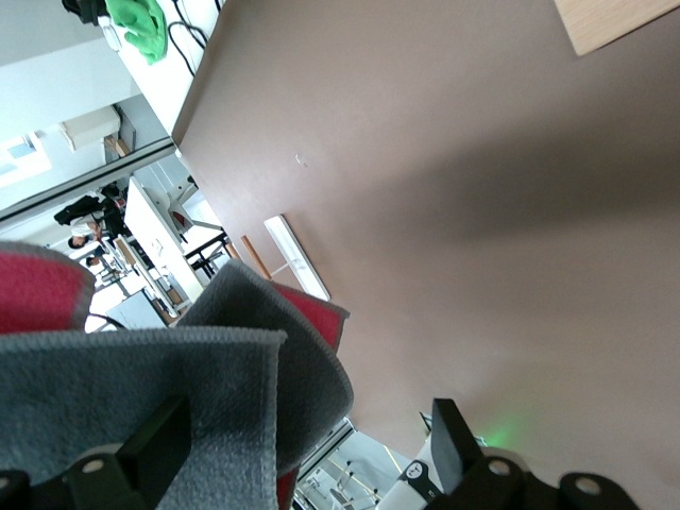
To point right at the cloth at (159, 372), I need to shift 5.8 centimetres to the left and 1.7 centimetres up.
